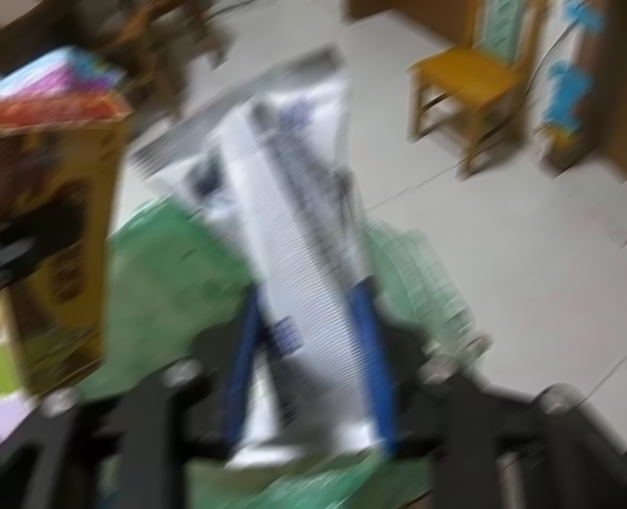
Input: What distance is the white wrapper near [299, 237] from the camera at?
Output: About 11.8 cm.
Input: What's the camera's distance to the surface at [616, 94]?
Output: 89.4 cm.
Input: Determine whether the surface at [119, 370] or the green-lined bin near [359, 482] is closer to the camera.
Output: The green-lined bin near [359, 482] is nearer the lens.
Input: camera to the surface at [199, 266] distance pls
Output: I'd estimate 33.0 cm.
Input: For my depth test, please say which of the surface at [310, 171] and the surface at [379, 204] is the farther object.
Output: I'd go with the surface at [379, 204].
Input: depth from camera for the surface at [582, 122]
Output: It's about 93.3 cm away.
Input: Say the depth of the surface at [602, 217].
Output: Its depth is about 97.9 cm.
